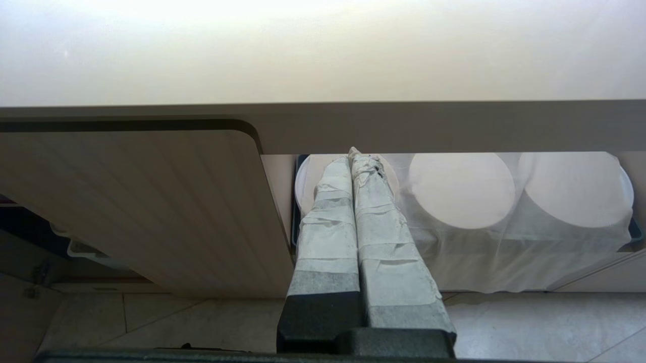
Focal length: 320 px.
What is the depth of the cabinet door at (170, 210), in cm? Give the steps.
True size ≈ 39.7 cm
Edges: (30, 210), (276, 210)
Size in pixels = 276 − 30 = 246 px
Depth = focal length × true size / size in pixels = 320 × 39.7 / 246 = 51.6 cm
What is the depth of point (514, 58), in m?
0.348
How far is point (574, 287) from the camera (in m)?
1.003
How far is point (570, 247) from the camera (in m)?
0.719
